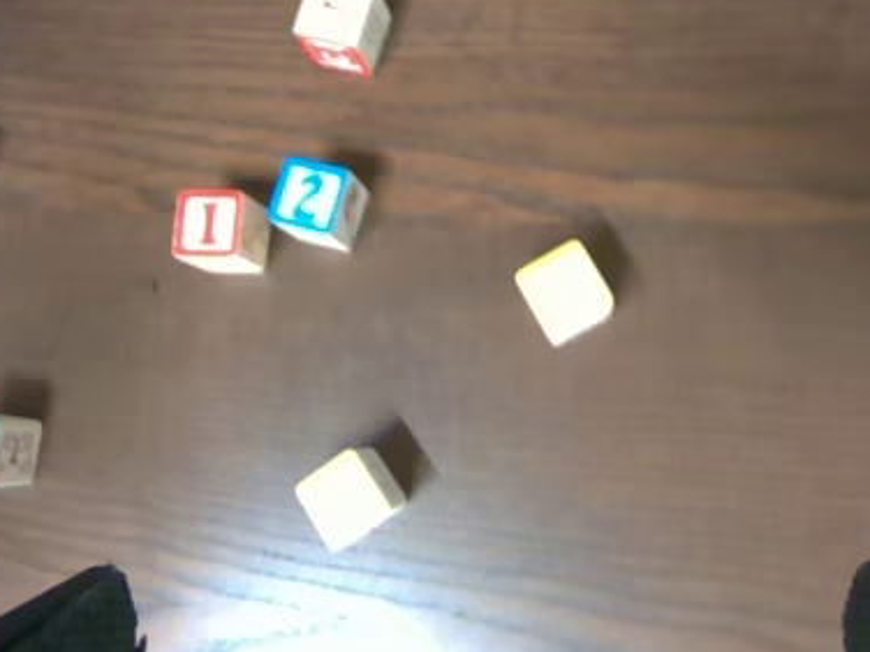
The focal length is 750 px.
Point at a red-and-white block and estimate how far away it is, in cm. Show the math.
Location: (220, 225)
Edge pixels: (174, 231), (269, 231)
Size in pixels = 269 − 174 = 95 px
True size ≈ 4.0 cm
Distance from the camera = focal length × true size ÷ size in pixels = 750 × 4.0 ÷ 95 = 31.6 cm
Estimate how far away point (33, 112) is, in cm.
37.9
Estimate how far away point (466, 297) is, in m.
0.333
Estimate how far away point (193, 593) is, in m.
0.337
